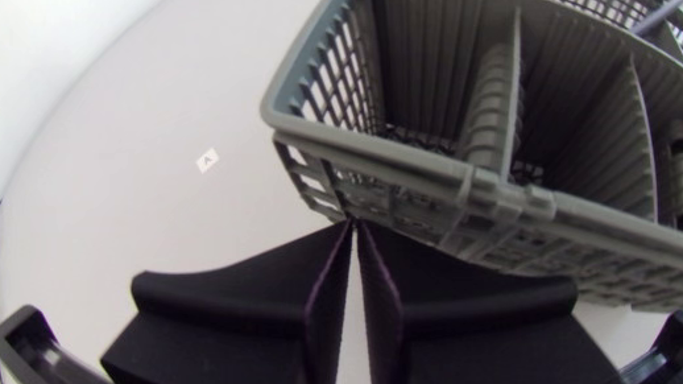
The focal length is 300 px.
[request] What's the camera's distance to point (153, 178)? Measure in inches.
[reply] 8.6 in
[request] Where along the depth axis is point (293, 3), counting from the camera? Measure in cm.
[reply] 27.2 cm
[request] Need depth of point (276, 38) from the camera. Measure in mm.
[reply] 251 mm
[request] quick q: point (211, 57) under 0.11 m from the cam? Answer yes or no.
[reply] no
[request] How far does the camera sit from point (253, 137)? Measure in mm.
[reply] 212 mm
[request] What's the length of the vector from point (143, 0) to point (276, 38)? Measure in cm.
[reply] 33.4 cm
